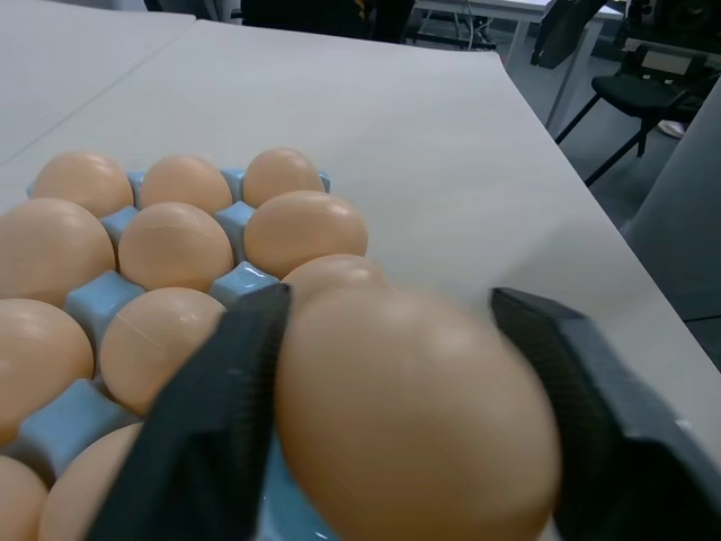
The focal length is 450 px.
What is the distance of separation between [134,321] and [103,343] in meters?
0.01

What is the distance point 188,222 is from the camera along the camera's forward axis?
0.563ft

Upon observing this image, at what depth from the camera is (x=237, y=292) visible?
15.8 cm

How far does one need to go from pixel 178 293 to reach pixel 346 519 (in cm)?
9.9

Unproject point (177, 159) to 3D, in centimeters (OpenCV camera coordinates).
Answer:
(-8.6, -5.4, 21.0)

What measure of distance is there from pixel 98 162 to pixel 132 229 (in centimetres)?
6.1

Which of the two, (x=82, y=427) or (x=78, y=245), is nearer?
(x=82, y=427)

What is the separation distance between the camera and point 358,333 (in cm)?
7.3

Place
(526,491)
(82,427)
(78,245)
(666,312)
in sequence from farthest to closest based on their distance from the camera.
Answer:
1. (666,312)
2. (78,245)
3. (82,427)
4. (526,491)

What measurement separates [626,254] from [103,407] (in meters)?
0.28

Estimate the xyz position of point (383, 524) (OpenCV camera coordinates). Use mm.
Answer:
(3, 35, 61)

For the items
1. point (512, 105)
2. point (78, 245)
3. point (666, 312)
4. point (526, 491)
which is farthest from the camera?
point (512, 105)

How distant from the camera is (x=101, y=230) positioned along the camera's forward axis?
17.5 centimetres

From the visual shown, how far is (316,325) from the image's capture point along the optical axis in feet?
0.26

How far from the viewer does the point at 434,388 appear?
0.07 m

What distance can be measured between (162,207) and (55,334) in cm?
6.3

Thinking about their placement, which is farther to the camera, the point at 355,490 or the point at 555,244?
the point at 555,244

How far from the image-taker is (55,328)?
130 millimetres

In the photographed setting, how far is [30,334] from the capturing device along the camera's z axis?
0.13 metres

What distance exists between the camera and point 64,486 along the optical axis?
0.10 meters

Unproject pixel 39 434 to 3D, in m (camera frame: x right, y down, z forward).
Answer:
(-0.085, 0.043, 0.117)

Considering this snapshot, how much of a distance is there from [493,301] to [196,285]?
0.11 meters

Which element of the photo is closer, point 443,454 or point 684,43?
point 443,454
